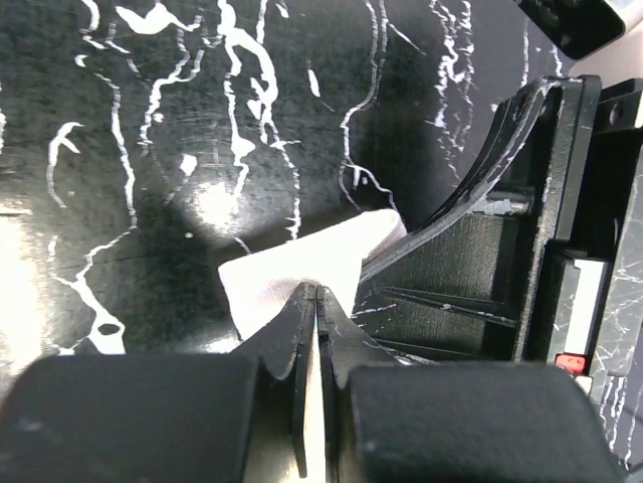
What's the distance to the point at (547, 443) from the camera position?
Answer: 3.0 cm.
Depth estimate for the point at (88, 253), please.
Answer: 13.3 cm.
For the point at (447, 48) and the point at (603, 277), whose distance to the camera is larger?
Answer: The point at (447, 48).
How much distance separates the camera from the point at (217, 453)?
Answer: 3.9 cm.
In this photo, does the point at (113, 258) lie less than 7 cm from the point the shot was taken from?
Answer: No.
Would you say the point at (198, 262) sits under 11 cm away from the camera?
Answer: No.
